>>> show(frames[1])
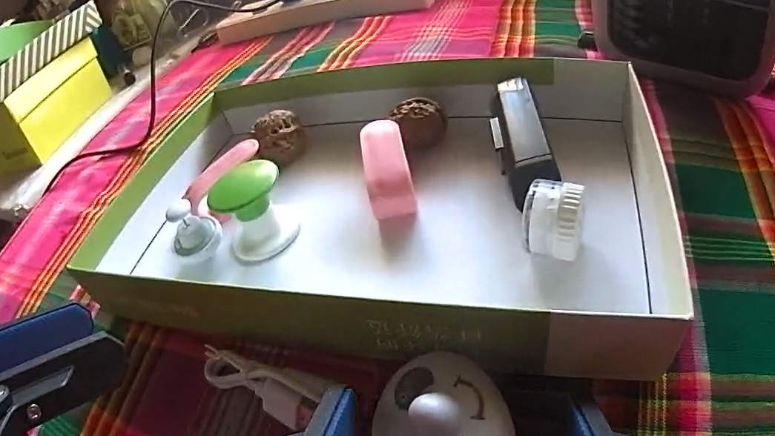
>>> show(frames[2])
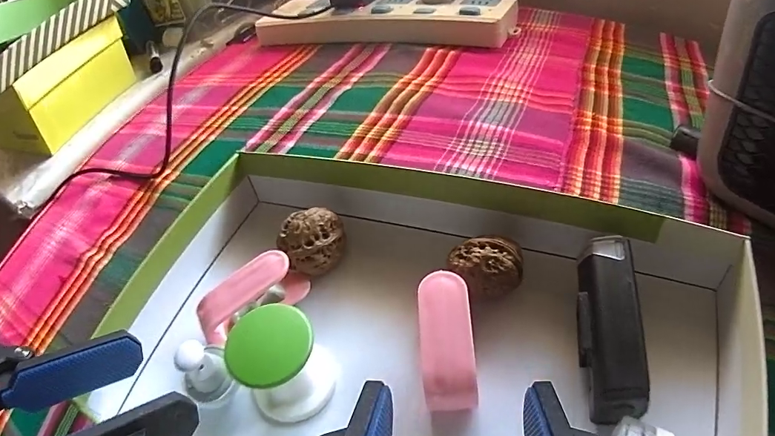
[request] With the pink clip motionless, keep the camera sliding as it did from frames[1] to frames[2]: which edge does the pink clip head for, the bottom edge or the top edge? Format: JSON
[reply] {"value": "the bottom edge"}
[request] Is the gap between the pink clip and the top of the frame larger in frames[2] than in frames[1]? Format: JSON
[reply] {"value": "yes"}
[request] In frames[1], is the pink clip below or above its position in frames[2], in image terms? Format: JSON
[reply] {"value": "above"}
